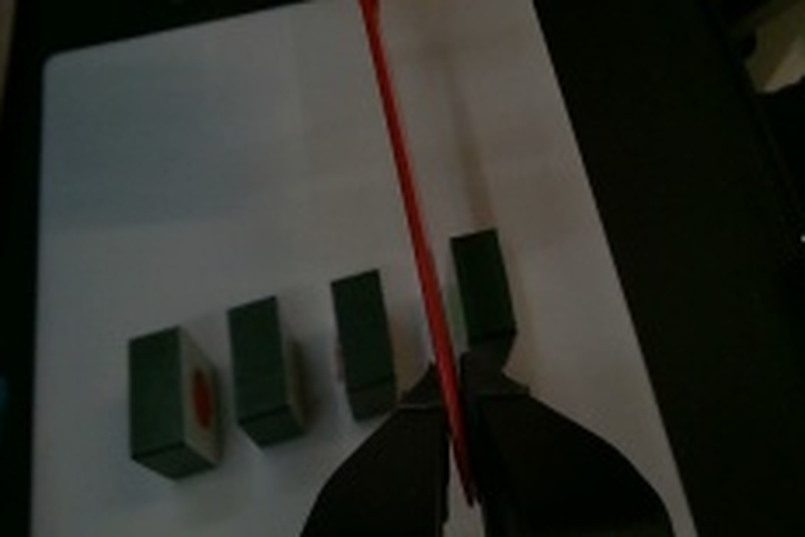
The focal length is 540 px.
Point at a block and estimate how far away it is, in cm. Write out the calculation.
Location: (175, 406)
Opposite edges: (130, 402), (217, 402)
Apparent span = 217 - 130 = 87 px
Physical span ~ 3.0 cm
Depth = focal length * physical span / apparent span = 540 * 3.0 / 87 = 18.6 cm
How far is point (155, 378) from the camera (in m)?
0.174
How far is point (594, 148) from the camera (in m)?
0.243
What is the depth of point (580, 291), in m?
0.220
